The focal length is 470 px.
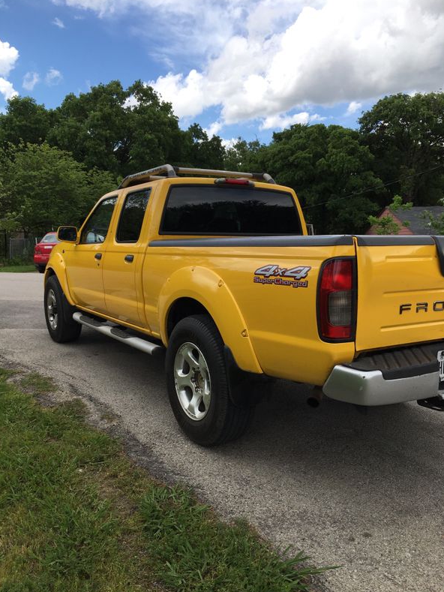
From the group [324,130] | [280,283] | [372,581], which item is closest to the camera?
[372,581]

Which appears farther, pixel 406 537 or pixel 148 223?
pixel 148 223

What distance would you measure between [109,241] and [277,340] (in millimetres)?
2721

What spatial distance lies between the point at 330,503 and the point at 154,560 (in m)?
1.10

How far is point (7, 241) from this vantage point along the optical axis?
2615 centimetres

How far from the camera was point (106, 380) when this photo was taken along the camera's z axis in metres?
4.80

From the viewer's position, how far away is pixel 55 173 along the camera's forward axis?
2517 centimetres

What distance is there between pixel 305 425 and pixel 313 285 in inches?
68.9

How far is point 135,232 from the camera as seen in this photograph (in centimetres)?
438

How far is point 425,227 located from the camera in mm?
23039

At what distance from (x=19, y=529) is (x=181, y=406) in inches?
54.5

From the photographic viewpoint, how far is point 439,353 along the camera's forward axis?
2.76 m

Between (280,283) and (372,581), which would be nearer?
(372,581)

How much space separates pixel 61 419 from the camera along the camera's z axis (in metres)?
3.63

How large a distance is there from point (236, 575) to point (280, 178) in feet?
134

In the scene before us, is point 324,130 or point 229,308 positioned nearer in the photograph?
point 229,308

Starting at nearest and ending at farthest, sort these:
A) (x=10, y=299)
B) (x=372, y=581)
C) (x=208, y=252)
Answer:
1. (x=372, y=581)
2. (x=208, y=252)
3. (x=10, y=299)

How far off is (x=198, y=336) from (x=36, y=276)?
1576cm

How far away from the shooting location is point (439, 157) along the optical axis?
1738 inches

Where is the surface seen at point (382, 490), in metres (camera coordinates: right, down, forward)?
(0.97, 1.18, 2.86)

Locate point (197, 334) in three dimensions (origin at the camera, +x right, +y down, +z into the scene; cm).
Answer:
(-17, 26, 321)

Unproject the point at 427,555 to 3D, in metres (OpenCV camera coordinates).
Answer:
(0.99, 1.25, 2.27)

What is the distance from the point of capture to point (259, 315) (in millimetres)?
2766
